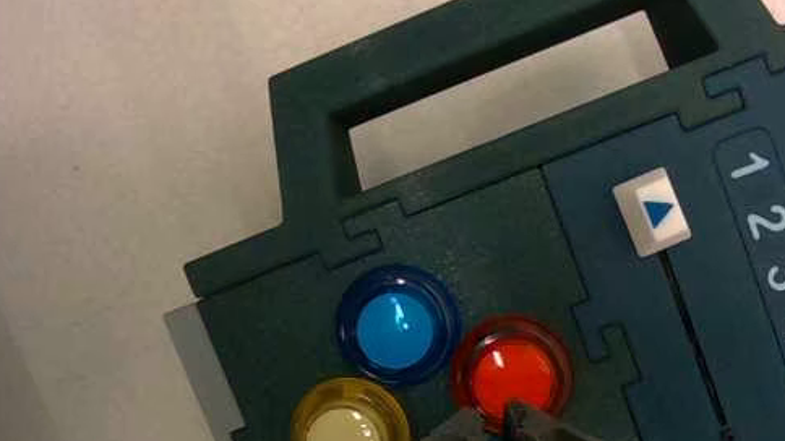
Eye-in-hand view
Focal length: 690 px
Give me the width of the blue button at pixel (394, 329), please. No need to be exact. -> 20 mm
